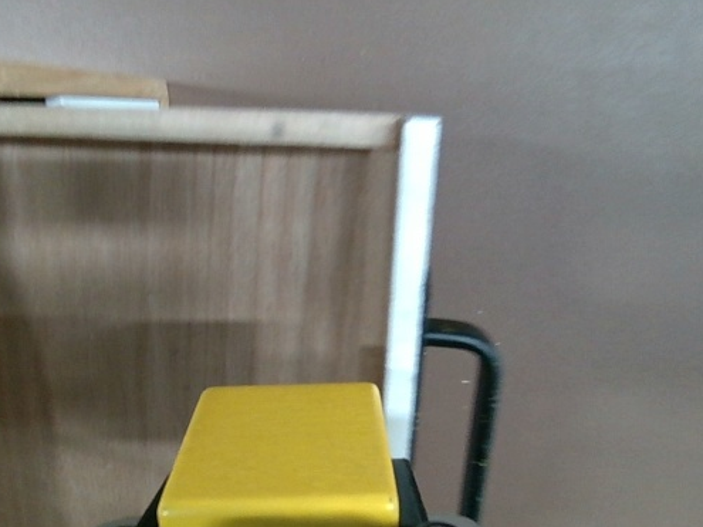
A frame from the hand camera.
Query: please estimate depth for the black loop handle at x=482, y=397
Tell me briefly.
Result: The distance between the lens and the black loop handle at x=482, y=397 is 8.1 inches.
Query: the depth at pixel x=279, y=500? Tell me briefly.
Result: In camera coordinates, pixel x=279, y=500 has a depth of 4.7 inches.
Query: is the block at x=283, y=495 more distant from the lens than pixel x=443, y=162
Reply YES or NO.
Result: NO
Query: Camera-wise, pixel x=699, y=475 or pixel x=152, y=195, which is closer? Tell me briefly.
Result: Measured from the camera, the closer of pixel x=699, y=475 and pixel x=152, y=195 is pixel x=152, y=195.
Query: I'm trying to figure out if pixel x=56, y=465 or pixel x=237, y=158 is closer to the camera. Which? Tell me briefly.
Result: Of pixel x=56, y=465 and pixel x=237, y=158, nearest the camera position is pixel x=237, y=158.
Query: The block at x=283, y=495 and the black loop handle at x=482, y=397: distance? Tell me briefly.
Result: The block at x=283, y=495 and the black loop handle at x=482, y=397 are 4.2 inches apart.
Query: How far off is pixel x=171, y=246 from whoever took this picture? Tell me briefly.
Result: From the viewpoint of this photo, pixel x=171, y=246 is 7.4 inches away.
